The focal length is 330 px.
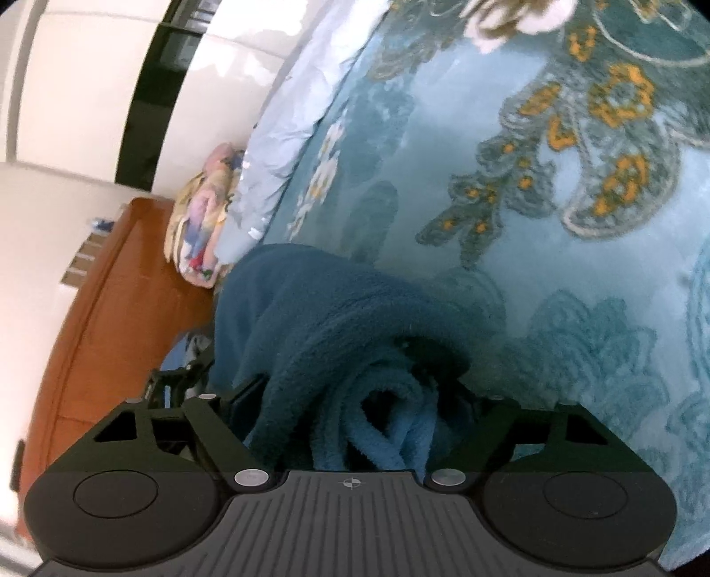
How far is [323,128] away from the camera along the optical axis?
0.518 metres

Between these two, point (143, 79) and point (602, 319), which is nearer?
point (602, 319)

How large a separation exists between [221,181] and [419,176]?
111.9 centimetres

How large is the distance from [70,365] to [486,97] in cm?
127.2

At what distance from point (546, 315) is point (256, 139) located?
66.2cm

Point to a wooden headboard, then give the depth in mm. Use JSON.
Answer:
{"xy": [110, 289], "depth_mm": 1090}

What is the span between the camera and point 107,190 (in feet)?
5.347

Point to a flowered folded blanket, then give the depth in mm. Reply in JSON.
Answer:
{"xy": [199, 227], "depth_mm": 1125}

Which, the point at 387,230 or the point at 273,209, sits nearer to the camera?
the point at 387,230

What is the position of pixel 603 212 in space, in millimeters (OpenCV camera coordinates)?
(99, -36, 100)

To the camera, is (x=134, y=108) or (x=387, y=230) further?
(x=134, y=108)

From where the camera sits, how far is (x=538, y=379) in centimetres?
11.6

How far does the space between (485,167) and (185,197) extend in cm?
136.0

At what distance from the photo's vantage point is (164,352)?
3.345 feet

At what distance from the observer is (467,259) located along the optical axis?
165mm

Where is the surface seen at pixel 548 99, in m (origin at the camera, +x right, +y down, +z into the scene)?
(0.102, -0.107, 0.126)

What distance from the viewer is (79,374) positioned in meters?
0.809

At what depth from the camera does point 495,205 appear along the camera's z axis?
153 millimetres

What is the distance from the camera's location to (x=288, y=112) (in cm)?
54.4
